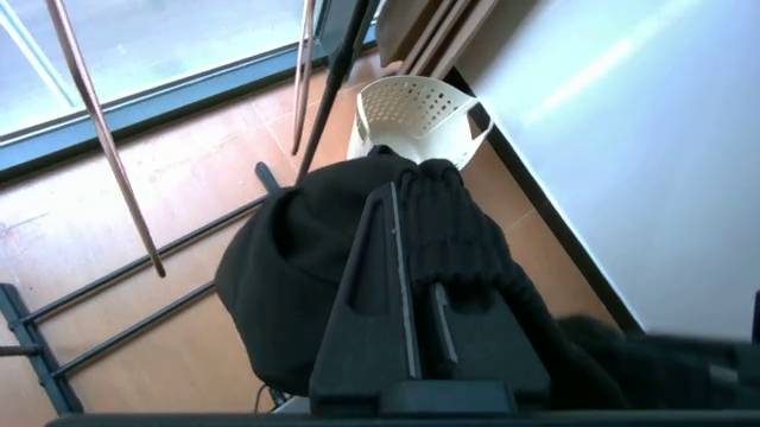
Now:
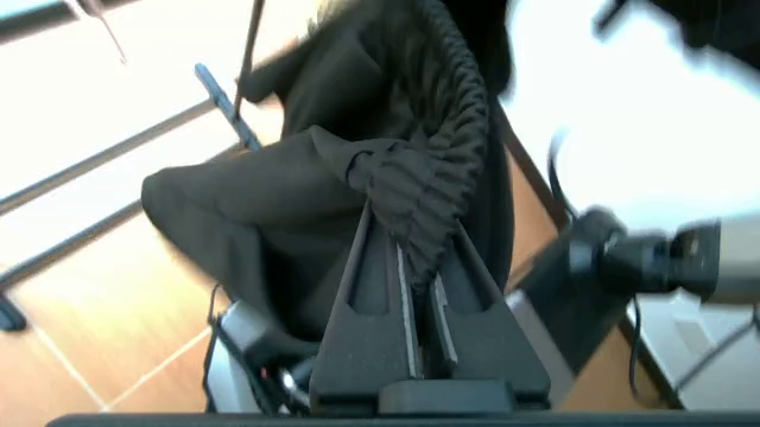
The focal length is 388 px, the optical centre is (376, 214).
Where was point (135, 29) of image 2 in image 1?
[210, 136]
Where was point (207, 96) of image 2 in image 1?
[264, 195]
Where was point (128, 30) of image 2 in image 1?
[204, 137]
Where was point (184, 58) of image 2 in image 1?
[248, 160]
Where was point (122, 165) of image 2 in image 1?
[186, 258]
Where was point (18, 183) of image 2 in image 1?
[97, 274]
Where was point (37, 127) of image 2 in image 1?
[119, 224]
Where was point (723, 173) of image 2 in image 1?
out of view
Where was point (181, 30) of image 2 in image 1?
[247, 135]
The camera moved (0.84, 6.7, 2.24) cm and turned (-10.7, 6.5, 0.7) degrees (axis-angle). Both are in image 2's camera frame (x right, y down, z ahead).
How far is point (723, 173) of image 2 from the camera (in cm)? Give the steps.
Same point in image 1: out of view, so can't triangulate
Estimated depth ≈ 113.8 cm
